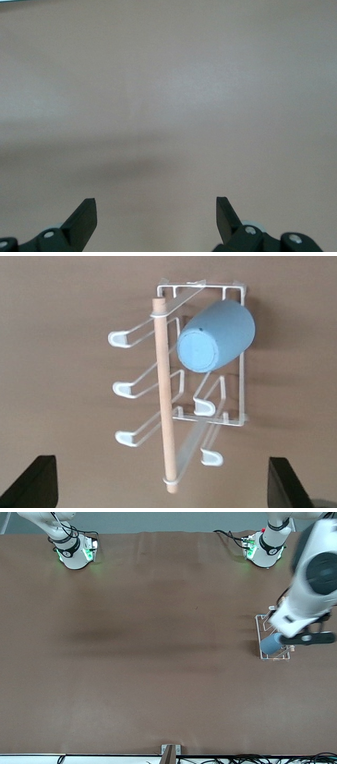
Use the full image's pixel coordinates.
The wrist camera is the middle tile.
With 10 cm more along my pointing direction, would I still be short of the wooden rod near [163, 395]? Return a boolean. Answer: True
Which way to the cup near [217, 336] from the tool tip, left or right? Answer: Right.
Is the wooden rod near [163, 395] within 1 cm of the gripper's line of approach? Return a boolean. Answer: False
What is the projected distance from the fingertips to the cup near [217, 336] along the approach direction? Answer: Approx. 23.8 cm.
